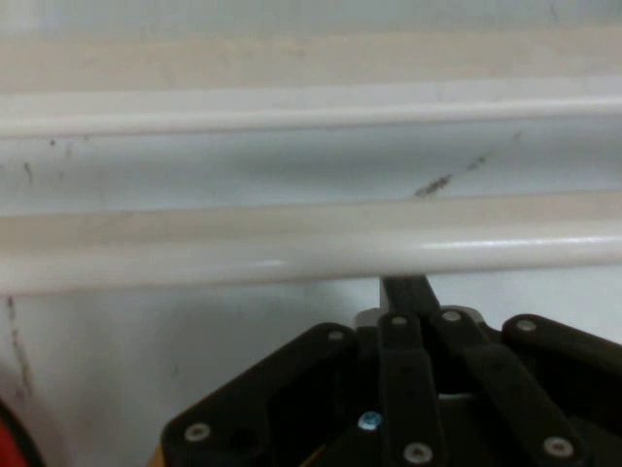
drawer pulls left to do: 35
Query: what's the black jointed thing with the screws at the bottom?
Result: a robot gripper
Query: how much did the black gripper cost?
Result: can't tell from the photo
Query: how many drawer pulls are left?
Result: 35 drawer pulls
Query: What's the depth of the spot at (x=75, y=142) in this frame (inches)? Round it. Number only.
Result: 11
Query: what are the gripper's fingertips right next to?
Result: the lower cream bar
